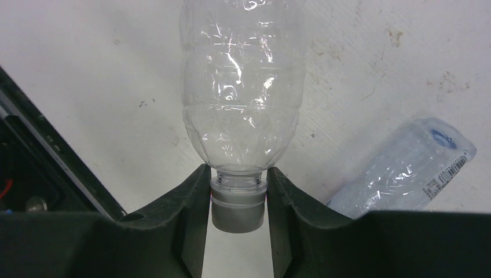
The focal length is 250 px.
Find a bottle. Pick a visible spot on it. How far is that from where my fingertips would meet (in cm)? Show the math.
Where the fingertips would meet: pixel (238, 169), depth: about 14.9 cm
Bottle: pixel (420, 161), depth: about 24.3 cm
Forward = object depth - fingertip depth = 24.3 - 14.9 = 9.4 cm
Right of the fingertips: about 17.5 cm
Down from the fingertips: about 0.4 cm
Distance = sqrt(forward^2 + right^2 + down^2) = sqrt(9.4^2 + 17.5^2 + 0.4^2) = 19.9 cm
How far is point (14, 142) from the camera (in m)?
0.32
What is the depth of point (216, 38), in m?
0.12
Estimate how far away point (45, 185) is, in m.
0.32
